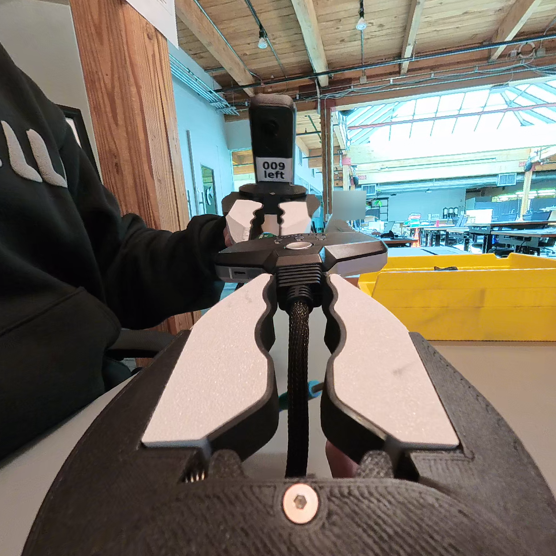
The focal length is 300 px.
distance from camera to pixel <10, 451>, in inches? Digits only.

9.4

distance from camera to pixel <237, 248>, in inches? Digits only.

6.8

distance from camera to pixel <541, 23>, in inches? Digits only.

153.7

